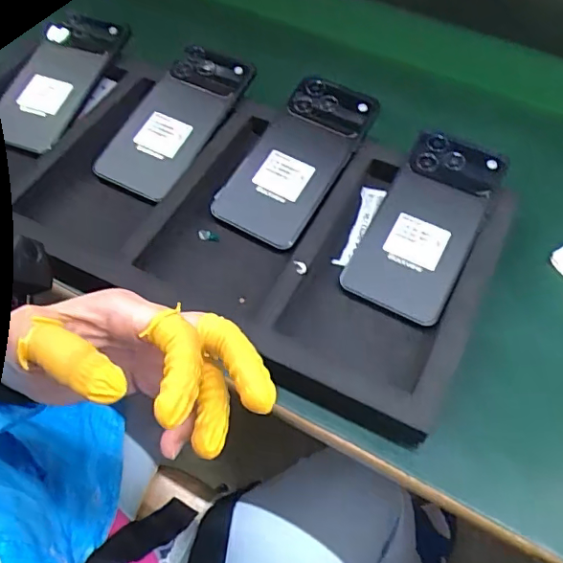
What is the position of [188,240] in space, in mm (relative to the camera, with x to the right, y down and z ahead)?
(-75, -33, 430)

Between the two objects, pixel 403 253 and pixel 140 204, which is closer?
pixel 403 253

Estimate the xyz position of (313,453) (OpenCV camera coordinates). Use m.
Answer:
(0.037, 0.200, 0.620)

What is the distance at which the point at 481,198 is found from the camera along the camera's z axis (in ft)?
1.36

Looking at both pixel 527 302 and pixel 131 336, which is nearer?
pixel 131 336

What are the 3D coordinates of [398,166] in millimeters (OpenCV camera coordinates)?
(100, -98, 455)

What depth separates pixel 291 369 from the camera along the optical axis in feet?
1.15

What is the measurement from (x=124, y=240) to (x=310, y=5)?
375mm

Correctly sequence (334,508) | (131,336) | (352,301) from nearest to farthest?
(131,336) → (352,301) → (334,508)

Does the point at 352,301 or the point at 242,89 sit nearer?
the point at 352,301

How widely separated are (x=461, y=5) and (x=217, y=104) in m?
0.75

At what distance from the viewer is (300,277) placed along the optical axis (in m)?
0.39

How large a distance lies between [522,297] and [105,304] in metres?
0.31

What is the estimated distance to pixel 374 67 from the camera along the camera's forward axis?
1.838ft

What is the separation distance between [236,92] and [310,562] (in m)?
0.43

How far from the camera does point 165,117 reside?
0.47m

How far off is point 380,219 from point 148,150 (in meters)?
0.21

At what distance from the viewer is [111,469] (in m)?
0.48

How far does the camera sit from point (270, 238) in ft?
1.40

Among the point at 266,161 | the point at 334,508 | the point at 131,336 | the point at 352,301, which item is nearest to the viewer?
the point at 131,336

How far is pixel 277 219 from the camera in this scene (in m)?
0.43

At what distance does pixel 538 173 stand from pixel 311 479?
0.40 metres

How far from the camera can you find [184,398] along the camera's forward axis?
243 millimetres
